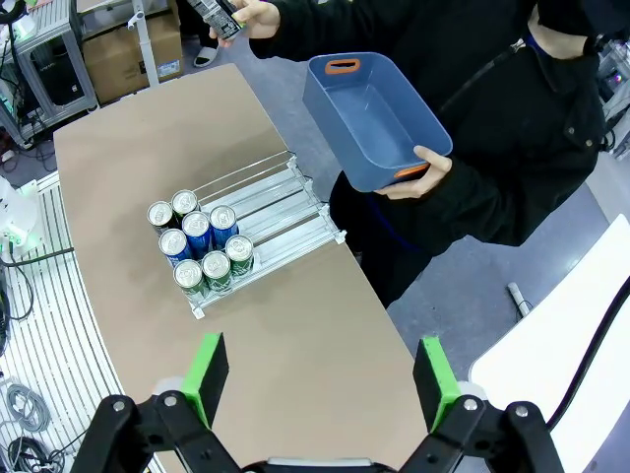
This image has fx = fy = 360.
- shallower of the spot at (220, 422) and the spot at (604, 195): the spot at (220, 422)
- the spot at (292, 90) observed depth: 2124 mm
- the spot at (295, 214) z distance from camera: 832 mm
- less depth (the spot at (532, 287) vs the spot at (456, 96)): the spot at (456, 96)
